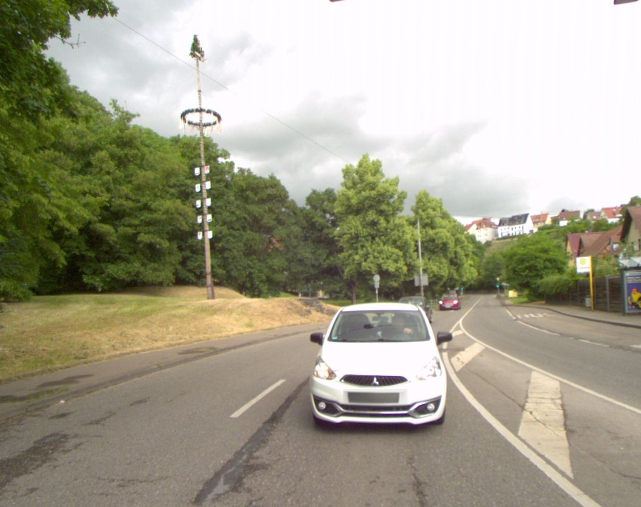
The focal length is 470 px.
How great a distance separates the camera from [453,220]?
70043 millimetres

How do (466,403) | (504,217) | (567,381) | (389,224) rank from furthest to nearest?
(389,224), (504,217), (567,381), (466,403)

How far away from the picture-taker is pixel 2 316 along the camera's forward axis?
12.2m

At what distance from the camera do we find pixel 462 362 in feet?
36.6

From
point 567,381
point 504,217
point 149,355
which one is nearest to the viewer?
point 567,381

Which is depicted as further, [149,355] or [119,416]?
[149,355]

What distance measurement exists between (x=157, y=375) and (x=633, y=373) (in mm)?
10130

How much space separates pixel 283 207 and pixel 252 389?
178ft

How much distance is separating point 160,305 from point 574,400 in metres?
25.0

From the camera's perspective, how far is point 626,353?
12.0 metres

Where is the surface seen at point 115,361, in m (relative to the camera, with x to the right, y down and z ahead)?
(-5.52, 2.93, 12.60)

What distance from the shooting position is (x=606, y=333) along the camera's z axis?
1667 cm

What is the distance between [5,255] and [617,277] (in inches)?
1086

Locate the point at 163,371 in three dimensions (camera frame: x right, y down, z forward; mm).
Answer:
(-3664, 2768, 10844)

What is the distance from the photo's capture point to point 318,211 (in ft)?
218

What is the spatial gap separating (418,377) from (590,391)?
14.4ft

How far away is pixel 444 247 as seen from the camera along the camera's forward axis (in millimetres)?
59416

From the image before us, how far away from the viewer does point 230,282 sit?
166ft

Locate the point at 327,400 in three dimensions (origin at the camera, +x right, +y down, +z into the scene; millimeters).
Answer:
(78, 1659, 5125)

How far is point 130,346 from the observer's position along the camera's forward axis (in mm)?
14374

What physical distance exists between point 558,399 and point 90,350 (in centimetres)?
1214

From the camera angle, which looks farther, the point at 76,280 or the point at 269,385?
the point at 76,280

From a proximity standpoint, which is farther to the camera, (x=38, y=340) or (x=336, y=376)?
(x=38, y=340)
